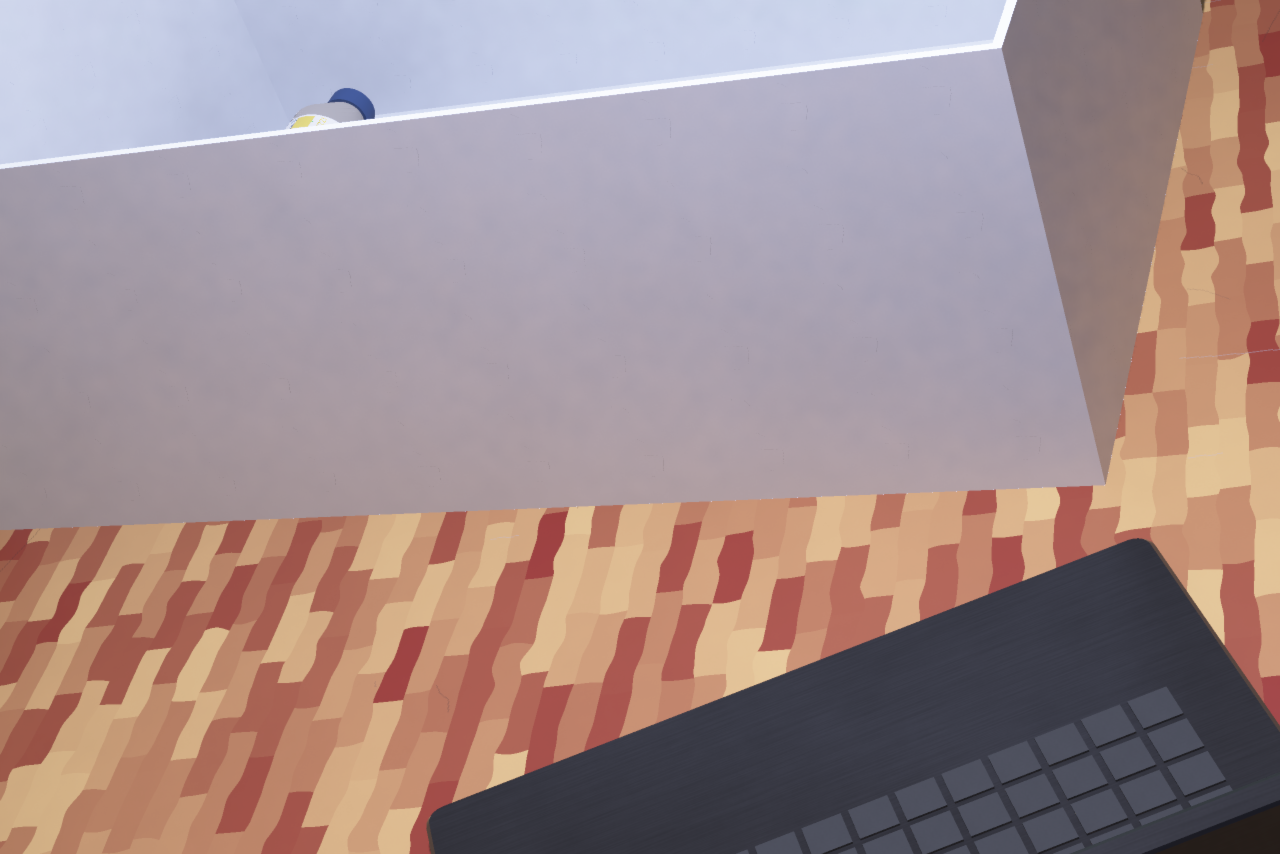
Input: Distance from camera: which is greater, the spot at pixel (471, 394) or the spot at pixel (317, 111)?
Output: spot at pixel (317, 111)
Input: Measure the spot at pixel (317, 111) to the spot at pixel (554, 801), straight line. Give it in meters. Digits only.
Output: 0.605
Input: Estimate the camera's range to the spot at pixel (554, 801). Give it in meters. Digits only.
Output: 0.922
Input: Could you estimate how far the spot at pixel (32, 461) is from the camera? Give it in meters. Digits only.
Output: 1.188
